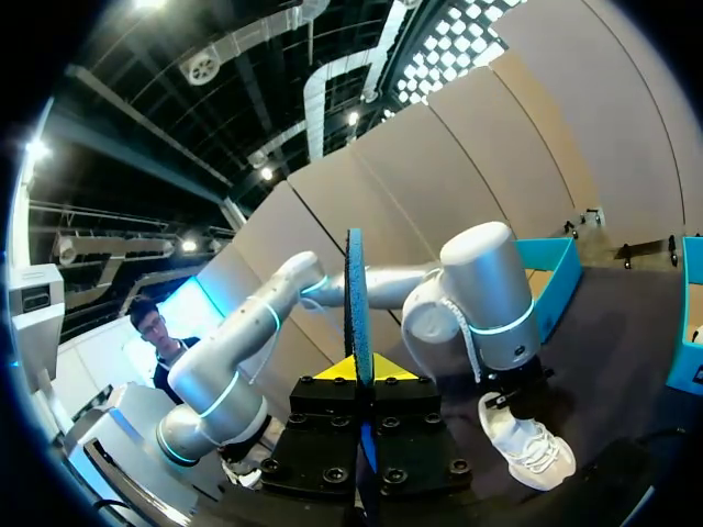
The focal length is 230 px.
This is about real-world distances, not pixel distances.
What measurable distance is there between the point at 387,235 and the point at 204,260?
5.98m

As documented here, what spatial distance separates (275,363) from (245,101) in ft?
16.85

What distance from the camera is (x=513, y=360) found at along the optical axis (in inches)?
9.53

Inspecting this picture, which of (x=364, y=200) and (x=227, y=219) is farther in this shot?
(x=227, y=219)

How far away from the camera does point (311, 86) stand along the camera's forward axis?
12.713 feet

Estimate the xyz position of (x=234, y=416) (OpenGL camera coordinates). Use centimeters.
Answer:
(-21.8, -24.2, -27.8)

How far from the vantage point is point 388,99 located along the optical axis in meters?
5.13

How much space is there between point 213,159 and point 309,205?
506.0 centimetres

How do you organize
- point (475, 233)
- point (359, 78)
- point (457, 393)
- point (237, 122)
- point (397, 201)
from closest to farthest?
point (475, 233) < point (457, 393) < point (397, 201) < point (237, 122) < point (359, 78)

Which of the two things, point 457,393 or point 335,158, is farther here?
point 335,158

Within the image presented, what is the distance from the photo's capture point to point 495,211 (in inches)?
73.60

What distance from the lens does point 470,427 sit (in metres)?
0.43

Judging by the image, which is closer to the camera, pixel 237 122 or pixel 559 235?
pixel 559 235

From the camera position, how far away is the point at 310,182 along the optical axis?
1.63 metres

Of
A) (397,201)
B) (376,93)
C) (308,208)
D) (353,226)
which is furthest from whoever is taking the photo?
(376,93)

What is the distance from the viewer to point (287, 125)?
192.85 inches

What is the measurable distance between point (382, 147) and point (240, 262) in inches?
63.22

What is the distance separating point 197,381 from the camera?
269 mm

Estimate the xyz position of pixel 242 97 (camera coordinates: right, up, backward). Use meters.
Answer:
(-2.635, 3.649, -3.319)

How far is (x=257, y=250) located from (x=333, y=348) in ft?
3.62

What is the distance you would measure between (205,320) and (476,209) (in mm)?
2513

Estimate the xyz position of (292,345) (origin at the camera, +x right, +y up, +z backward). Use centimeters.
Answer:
(-68.9, -69.8, -199.0)

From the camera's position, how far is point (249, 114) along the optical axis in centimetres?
401.5
